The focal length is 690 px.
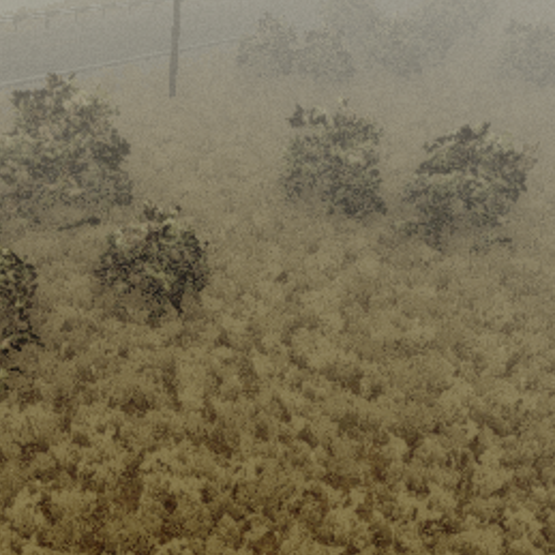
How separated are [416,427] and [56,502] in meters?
5.99

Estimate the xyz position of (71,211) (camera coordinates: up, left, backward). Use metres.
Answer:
(1.69, 5.27, -16.92)

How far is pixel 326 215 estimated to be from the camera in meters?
19.2

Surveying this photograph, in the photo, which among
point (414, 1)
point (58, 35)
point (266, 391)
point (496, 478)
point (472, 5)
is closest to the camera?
point (496, 478)

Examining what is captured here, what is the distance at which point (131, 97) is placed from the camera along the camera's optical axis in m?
26.3

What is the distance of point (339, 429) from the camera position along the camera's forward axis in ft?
39.4

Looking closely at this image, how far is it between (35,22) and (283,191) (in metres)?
25.8

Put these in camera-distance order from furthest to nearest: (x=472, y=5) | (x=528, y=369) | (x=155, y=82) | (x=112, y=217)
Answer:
(x=472, y=5)
(x=155, y=82)
(x=112, y=217)
(x=528, y=369)

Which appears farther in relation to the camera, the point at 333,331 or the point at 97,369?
the point at 333,331

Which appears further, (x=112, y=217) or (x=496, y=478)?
(x=112, y=217)

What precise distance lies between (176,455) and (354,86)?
23290 mm

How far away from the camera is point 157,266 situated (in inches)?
518

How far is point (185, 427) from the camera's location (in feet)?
36.9

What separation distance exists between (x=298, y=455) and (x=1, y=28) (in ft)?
106

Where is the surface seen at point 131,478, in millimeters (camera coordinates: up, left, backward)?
(-3131, 2304, -10397)

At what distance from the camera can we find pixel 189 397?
1158 centimetres

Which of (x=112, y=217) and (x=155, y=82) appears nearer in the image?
(x=112, y=217)

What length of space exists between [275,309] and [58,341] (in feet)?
14.7

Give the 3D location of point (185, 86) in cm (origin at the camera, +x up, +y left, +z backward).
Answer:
(797, 399, -2861)

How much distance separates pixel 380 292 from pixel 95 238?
22.5 feet

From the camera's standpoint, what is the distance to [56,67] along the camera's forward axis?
2873cm

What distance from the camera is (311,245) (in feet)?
57.8

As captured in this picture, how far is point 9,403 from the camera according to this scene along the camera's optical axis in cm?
1114
